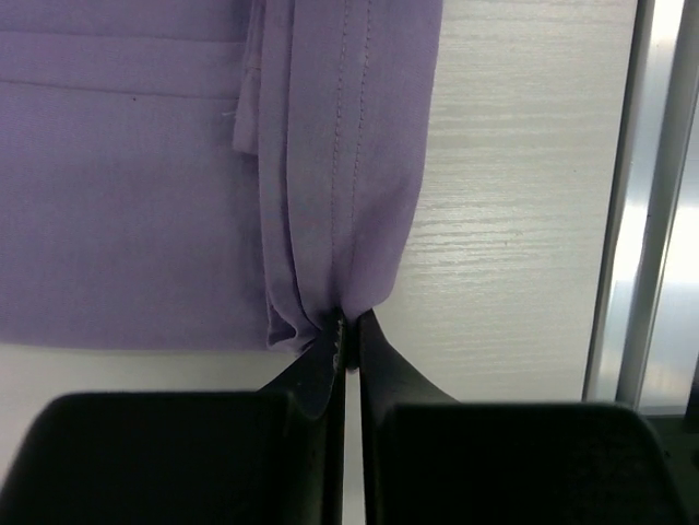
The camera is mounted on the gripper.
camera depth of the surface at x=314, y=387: 8.2 cm
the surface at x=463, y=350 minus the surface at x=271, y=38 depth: 3.4 cm
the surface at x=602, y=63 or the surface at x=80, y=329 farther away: the surface at x=80, y=329
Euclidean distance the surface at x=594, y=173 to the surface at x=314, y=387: 12.2 cm
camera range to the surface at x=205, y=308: 15.7 cm
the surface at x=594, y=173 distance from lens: 14.5 cm
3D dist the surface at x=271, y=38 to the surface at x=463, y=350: 12.6 cm
